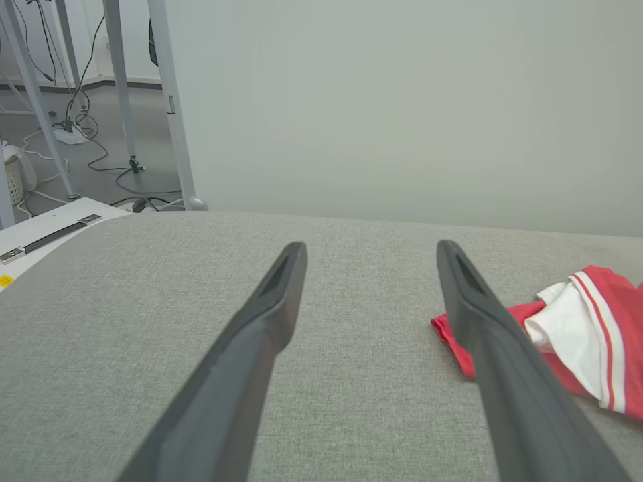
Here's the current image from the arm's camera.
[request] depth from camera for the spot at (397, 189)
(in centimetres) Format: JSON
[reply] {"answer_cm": 62.8}
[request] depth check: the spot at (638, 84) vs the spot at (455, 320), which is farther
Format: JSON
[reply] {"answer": "spot at (638, 84)"}
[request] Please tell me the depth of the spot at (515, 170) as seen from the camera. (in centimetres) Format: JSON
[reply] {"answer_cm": 57.5}
